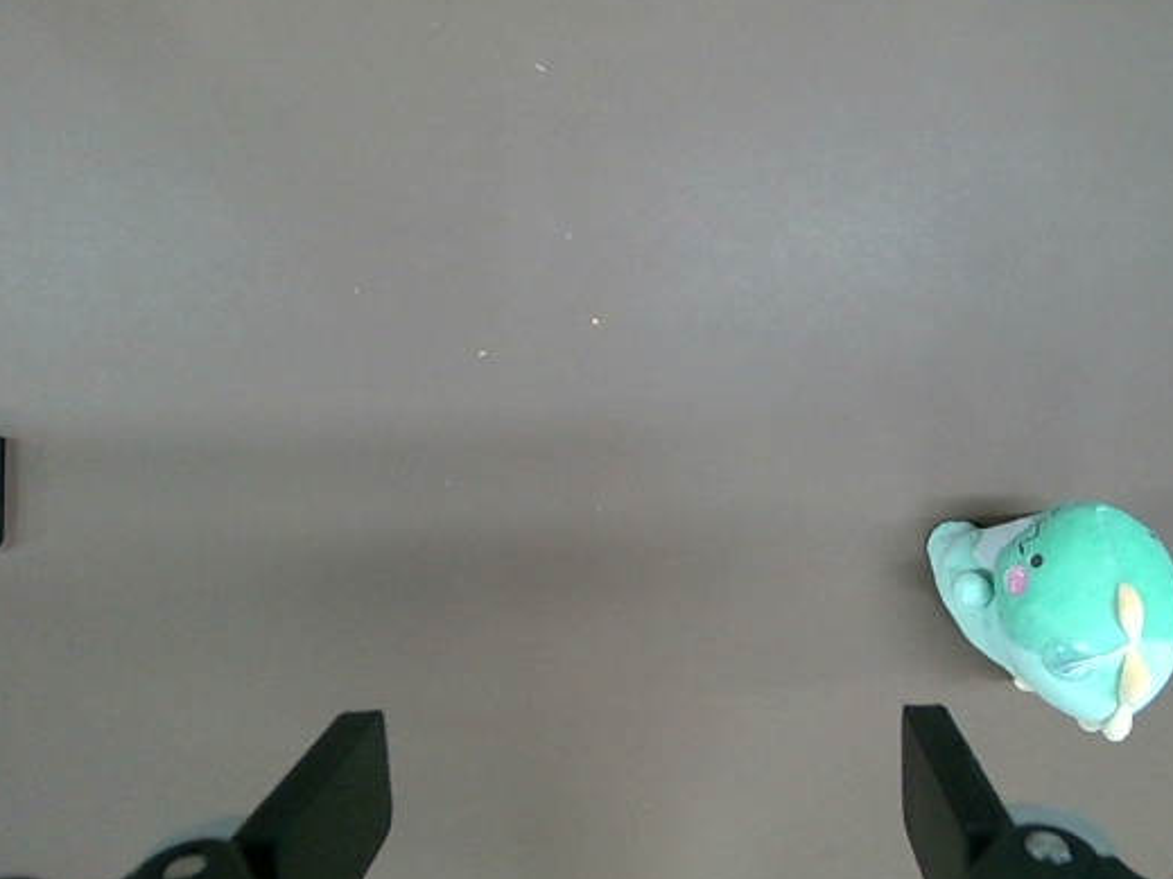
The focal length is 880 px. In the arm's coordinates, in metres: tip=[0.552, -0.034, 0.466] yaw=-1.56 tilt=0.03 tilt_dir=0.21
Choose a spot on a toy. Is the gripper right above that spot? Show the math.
Toy: pixel (1067, 593)
Where the gripper would land: (686, 432)
Error right in the image ≈ 0.209 m
Error up in the image ≈ -0.071 m
Image right, in the arm's axes = (cos(yaw), sin(yaw)) = (cos(-1.56), sin(-1.56)) = (0.011, -1.000)
Image up, in the arm's axes = (-sin(yaw), cos(yaw)) = (1.000, 0.011)
Move = error right × image right + error up × image up = 0.209 × (0.011, -1.000) + (-0.071) × (1.000, 0.011) = (-0.069, -0.210) m
Target = tip + move = (0.552, -0.034) + (-0.069, -0.210) = (0.483, -0.244) m
Length of the move = √((-0.069)² + (-0.210)²) = 0.221 m
Lined up (within 0.02 m)? 0.221 ≥ 0.02, so no
